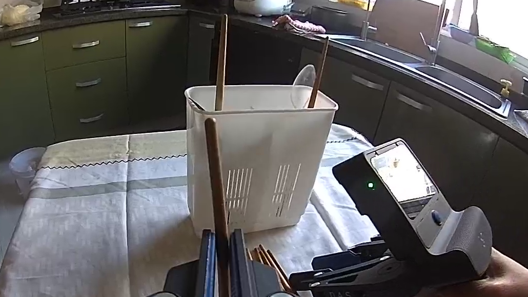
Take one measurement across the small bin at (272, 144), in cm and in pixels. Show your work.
Real size ≈ 16.3 cm
Edge pixels: (261, 85), (263, 229)
Size in the image = sqrt((263 - 261)^2 + (229 - 85)^2) = 144 px
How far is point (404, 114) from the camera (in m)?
0.884
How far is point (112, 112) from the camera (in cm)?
179.6
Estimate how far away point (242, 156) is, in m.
0.292
